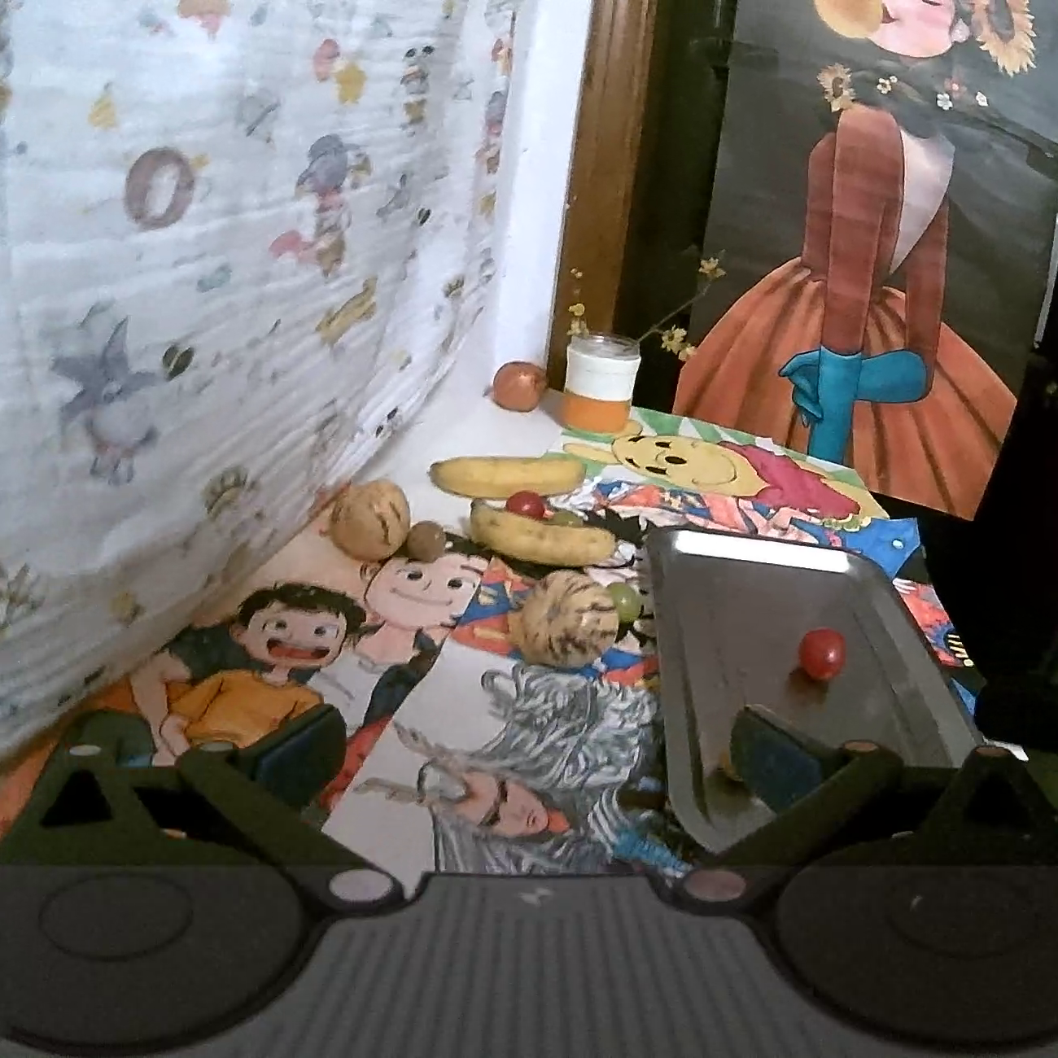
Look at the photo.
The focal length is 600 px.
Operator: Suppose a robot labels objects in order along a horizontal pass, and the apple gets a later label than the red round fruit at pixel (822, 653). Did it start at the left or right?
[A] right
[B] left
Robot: A
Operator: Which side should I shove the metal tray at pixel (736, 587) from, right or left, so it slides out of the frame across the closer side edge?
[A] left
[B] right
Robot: A
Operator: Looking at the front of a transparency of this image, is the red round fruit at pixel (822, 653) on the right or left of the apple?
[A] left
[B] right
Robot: B
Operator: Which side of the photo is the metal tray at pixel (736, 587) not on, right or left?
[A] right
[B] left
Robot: B
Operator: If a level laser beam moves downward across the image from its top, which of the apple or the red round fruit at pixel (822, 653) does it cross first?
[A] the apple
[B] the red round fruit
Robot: A
